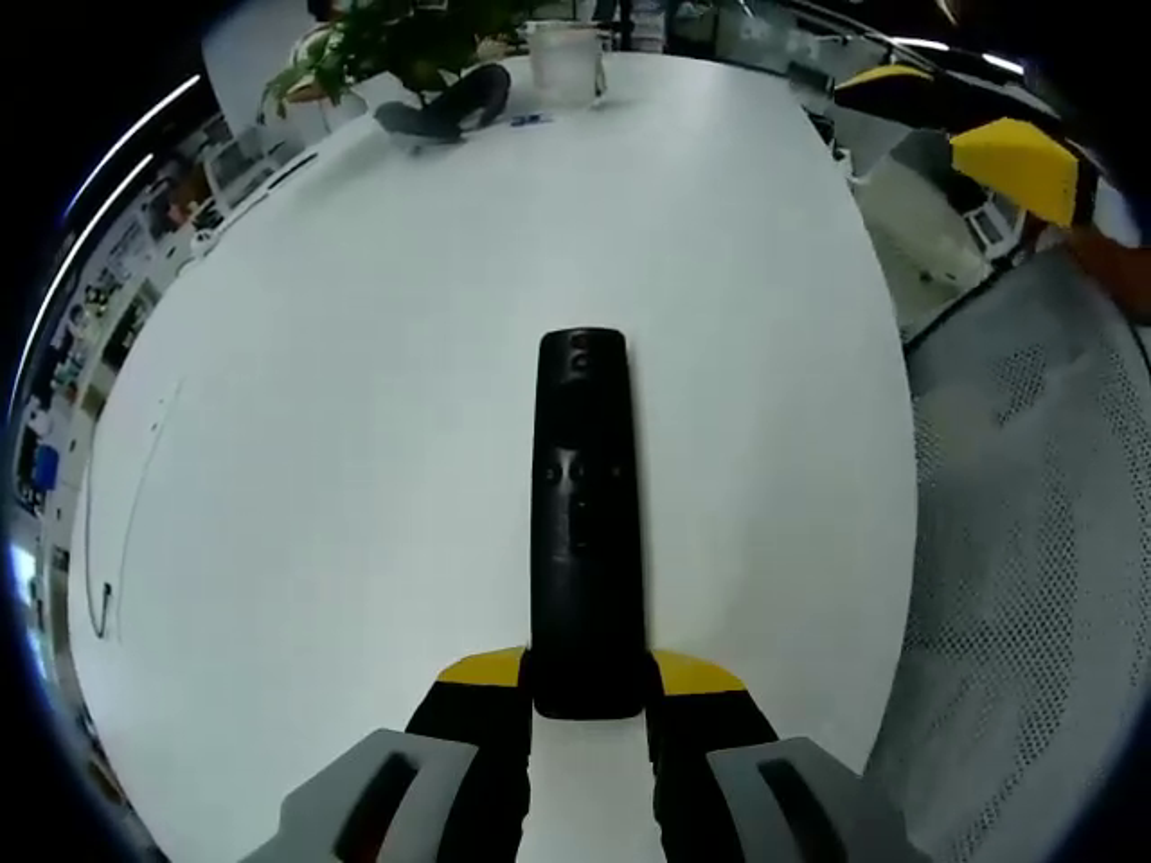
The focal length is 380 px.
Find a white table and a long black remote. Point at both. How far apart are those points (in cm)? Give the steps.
White table: pixel (360, 450), depth ≈ 15.9 cm
Long black remote: pixel (585, 513), depth ≈ 12.3 cm
Difference across the image ≈ 11.3 cm
Depth difference = 15.9 - 12.3 = 3.6 cm
Total distance = √(difference across the image² + depth difference²) = √(11.3² + 3.6²) = 11.9 cm
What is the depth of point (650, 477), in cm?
15.1
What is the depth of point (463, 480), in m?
0.153
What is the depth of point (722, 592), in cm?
13.4
